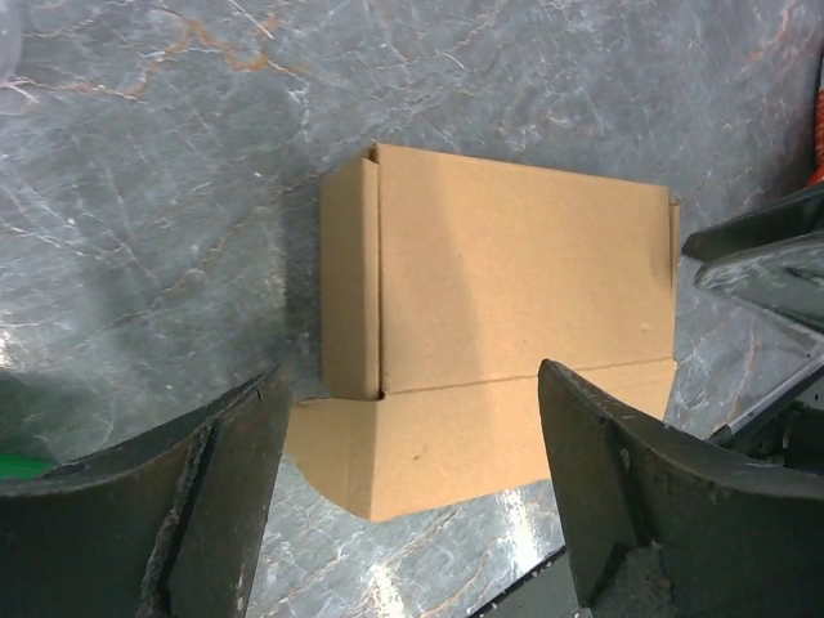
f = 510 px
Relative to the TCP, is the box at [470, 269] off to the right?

Yes

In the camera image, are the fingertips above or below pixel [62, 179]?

Below

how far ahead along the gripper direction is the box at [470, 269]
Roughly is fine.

0.06 m

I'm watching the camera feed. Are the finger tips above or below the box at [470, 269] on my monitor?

Below

